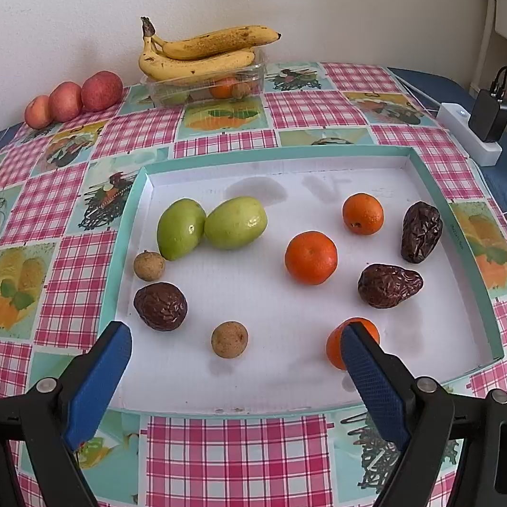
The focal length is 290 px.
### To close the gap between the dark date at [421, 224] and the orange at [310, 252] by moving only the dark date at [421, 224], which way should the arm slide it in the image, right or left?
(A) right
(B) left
B

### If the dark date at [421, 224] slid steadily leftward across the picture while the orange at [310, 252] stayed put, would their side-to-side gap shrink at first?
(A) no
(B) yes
B

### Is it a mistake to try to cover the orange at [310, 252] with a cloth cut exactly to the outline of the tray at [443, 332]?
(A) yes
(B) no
B

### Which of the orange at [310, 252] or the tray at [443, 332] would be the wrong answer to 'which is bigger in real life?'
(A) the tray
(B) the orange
B

